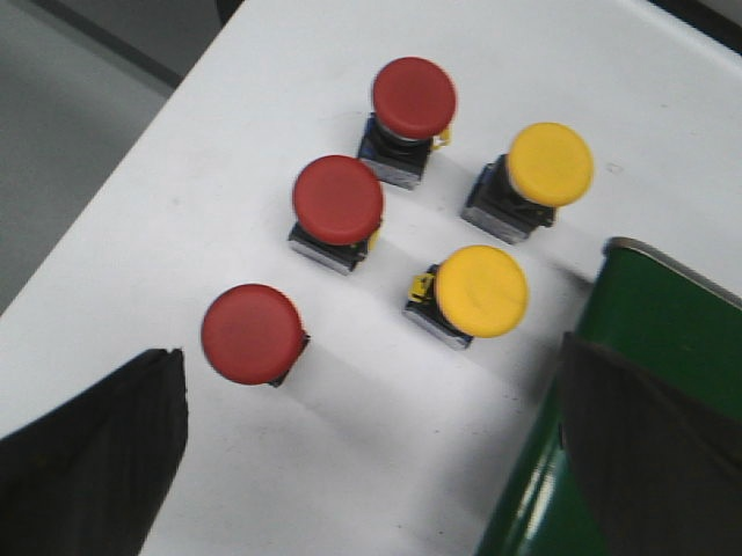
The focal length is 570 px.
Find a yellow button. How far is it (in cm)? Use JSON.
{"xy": [480, 280], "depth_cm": 23.2}
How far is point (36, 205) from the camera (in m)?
1.05
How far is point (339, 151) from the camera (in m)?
0.32
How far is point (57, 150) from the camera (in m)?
1.08
